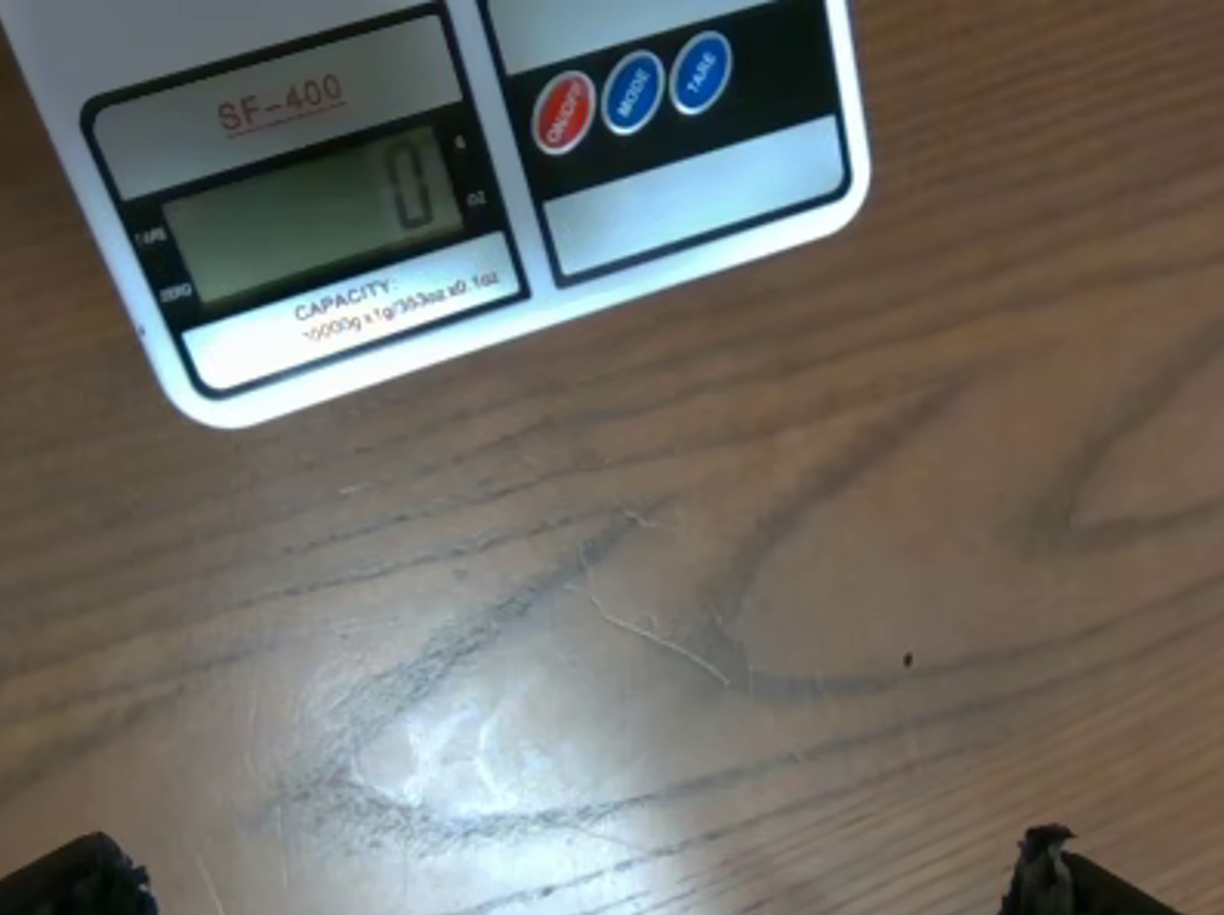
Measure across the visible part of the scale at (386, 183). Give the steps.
True size ~ 15.0 cm
Edge pixels: (84, 214), (852, 214)
Size in the image = 852 - 84 = 768 px
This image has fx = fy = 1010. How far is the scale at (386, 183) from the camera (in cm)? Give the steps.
Depth = focal length * true size / size in the image = 1010 * 15.0 / 768 = 19.7 cm
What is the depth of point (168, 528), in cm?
20.8
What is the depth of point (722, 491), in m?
0.235
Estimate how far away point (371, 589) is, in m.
0.221
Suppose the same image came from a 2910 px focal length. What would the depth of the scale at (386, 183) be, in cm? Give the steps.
Depth = focal length * true size / size in the image = 2910 * 15.0 / 768 = 56.8 cm
